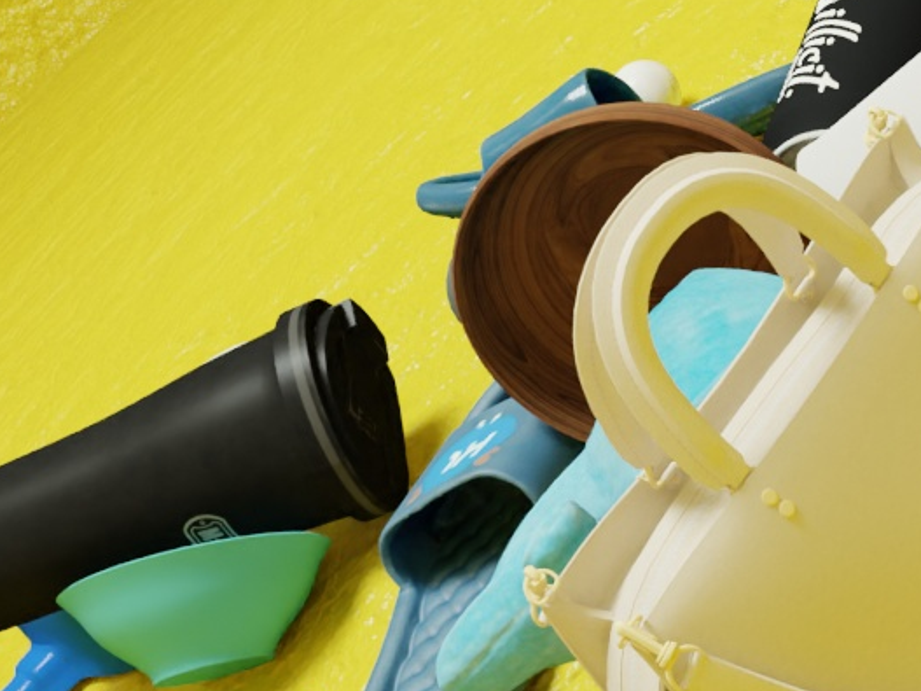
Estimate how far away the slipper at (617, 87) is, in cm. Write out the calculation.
Edge pixels: (416, 189), (781, 89)
Real size across the view ≈ 18.6 cm
Apparent size = √((781 − 416)² + (189 − 89)²) = 378 px
Focal length ≈ 1600 px
Depth = focal length × real size ÷ apparent size = 1600 × 18.6 ÷ 378 = 78.7 cm
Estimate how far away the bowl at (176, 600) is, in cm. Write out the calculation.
Edge pixels: (60, 608), (328, 538)
Real size across the view ≈ 12.5 cm
Apparent size = √((328 − 60)² + (608 − 538)²) = 277 px
Depth = focal length × real size ÷ apparent size = 1600 × 12.5 ÷ 277 = 72.2 cm
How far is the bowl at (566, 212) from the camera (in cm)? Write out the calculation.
Edge pixels: (495, 382), (758, 139)
Real size across the view ≈ 14.0 cm
Apparent size = √((758 − 495)² + (382 − 139)²) = 358 px
Depth = focal length × real size ÷ apparent size = 1600 × 14.0 ÷ 358 = 62.6 cm
